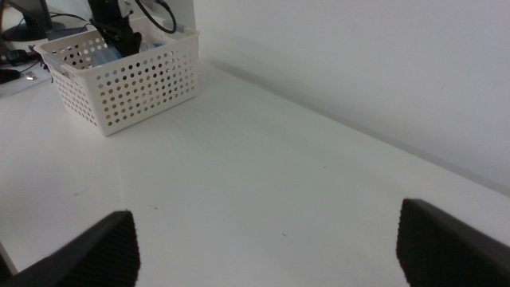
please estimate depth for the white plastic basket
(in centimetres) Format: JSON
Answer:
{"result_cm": 67.7}
